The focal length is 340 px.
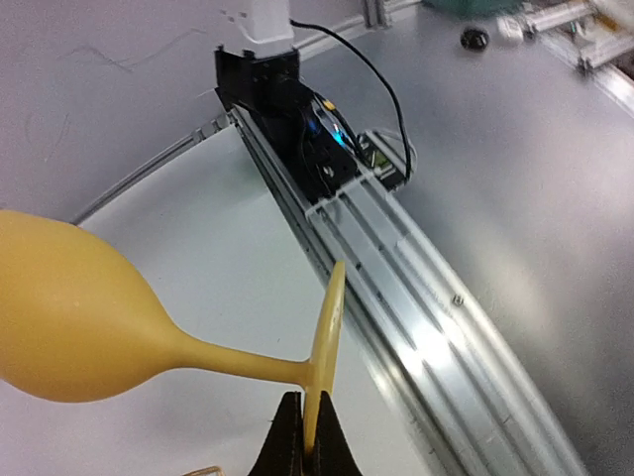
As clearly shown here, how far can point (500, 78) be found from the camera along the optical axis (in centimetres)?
40.7

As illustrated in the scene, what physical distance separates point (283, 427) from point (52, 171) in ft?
1.90

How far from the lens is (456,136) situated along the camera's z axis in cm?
37.9

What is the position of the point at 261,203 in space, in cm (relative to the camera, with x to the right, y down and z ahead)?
(-5.8, -3.5, 41.2)

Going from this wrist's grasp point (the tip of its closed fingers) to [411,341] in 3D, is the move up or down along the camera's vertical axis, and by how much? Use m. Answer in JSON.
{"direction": "down", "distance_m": 0.047}

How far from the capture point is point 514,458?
0.695 feet

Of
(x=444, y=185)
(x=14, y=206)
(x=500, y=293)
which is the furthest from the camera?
(x=14, y=206)

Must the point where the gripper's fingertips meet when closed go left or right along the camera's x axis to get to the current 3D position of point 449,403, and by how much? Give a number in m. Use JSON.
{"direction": "right", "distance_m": 0.126}

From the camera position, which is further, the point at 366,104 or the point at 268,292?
the point at 366,104

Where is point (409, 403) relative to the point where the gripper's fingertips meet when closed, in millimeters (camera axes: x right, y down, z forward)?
(94, 104, 181)

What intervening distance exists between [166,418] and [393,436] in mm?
240

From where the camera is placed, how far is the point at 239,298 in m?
0.36

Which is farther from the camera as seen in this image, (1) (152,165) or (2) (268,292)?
(1) (152,165)

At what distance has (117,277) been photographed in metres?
0.10

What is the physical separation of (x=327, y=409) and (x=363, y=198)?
0.995ft

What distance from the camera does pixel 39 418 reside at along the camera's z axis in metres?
0.34

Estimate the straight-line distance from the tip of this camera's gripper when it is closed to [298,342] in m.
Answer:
0.24

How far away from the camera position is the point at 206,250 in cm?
39.9

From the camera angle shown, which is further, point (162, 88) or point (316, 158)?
point (162, 88)

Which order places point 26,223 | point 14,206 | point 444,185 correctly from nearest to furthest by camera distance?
1. point 26,223
2. point 444,185
3. point 14,206

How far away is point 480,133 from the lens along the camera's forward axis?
1.220 feet

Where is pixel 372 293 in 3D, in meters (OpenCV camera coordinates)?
(0.063, 0.059, 0.321)

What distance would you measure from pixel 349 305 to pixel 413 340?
0.07 metres

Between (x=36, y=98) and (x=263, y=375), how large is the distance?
511 mm

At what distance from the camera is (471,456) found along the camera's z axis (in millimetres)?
226

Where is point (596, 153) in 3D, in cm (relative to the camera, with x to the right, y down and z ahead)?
(37.5, -10.3, 31.8)

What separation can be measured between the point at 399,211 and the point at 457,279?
94mm
